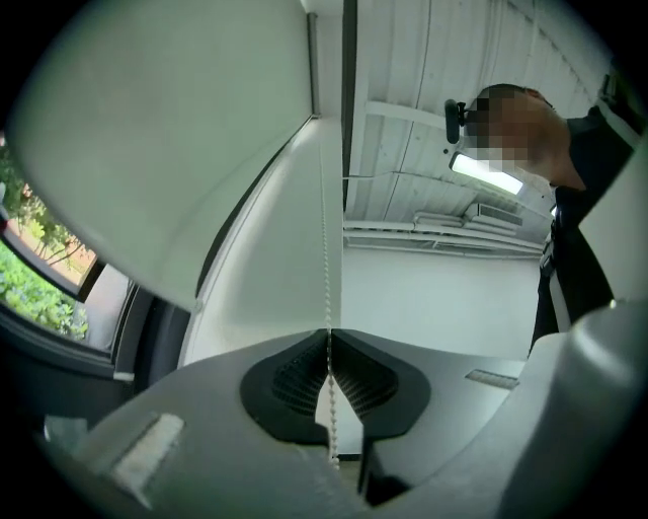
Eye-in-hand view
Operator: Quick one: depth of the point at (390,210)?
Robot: ~1.83 m
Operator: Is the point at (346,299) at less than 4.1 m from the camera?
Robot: yep
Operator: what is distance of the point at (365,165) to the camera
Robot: ~1.39 m
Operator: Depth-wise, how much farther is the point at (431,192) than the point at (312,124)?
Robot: ~0.78 m
